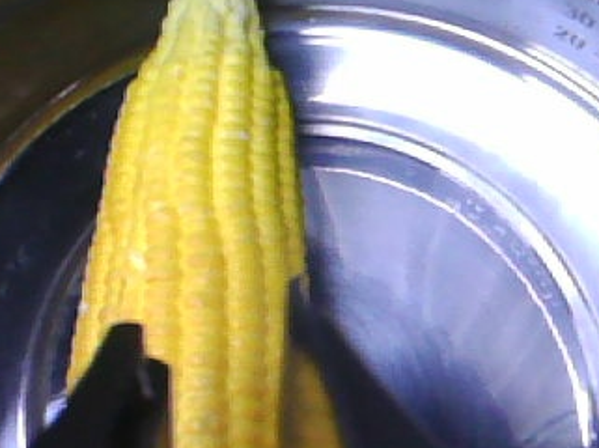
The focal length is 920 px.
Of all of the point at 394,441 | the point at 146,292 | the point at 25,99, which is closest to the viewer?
the point at 394,441

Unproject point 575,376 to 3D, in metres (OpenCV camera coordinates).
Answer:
(0.061, 0.033, 0.218)

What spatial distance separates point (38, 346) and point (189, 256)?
0.244 ft

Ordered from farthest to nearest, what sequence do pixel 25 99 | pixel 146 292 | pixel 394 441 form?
1. pixel 25 99
2. pixel 146 292
3. pixel 394 441

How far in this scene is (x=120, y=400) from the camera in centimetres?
9.2

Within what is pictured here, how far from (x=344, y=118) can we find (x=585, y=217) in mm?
58

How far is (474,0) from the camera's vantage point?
8.01 inches

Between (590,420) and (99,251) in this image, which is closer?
(99,251)

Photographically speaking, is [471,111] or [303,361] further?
[471,111]

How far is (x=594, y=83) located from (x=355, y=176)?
5.8 centimetres

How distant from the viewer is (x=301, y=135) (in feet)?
0.738

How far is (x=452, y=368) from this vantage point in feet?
0.716

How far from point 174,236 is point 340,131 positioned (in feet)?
0.285

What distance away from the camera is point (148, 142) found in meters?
0.164

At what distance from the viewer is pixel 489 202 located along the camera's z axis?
0.736 feet

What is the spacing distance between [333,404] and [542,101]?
0.455 feet

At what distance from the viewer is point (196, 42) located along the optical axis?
17.9 centimetres

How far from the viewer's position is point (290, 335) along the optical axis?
11.0 cm

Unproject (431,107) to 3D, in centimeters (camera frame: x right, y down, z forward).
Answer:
(3.1, -2.8, 22.1)

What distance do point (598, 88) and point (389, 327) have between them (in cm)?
7.0

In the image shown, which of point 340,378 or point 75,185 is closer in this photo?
point 340,378

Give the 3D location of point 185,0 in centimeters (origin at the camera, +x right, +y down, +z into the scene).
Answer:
(-2.4, -4.7, 19.0)

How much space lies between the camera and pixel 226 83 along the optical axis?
0.171 metres
